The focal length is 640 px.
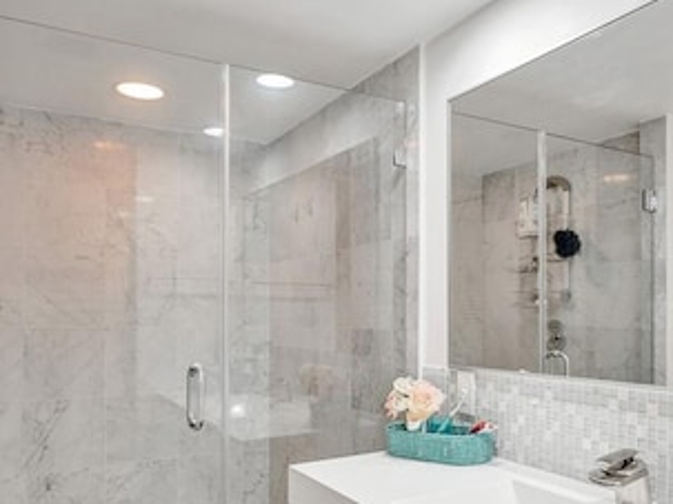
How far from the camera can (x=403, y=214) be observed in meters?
2.23

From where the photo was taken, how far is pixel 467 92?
195cm

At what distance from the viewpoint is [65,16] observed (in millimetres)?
2125

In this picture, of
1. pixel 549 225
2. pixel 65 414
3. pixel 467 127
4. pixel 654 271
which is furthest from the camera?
pixel 65 414

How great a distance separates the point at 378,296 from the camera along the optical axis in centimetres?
225

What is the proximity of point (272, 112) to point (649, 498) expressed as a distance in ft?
5.54

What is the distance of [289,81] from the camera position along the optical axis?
90.5 inches

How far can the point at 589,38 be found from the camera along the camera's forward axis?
152 centimetres

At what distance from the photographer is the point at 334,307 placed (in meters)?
2.27

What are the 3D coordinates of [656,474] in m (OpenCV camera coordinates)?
(0.69, 0.48, 1.26)

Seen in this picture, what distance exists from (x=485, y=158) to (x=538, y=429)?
0.81 meters

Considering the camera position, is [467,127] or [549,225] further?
[467,127]

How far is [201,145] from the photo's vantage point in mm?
2234

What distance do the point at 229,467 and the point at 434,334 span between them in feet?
2.77

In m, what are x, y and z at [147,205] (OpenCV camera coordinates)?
(-0.60, -0.14, 2.24)

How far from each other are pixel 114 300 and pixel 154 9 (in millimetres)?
928

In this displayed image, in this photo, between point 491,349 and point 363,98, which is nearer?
point 491,349

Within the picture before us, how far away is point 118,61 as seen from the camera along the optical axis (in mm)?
2175

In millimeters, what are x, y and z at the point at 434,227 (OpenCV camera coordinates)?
(331, -76, 2074)

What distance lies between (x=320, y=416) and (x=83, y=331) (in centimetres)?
86

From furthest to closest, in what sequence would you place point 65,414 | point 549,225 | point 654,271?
point 65,414, point 549,225, point 654,271

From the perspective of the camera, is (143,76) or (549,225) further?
(143,76)

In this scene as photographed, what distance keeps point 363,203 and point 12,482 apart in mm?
1513
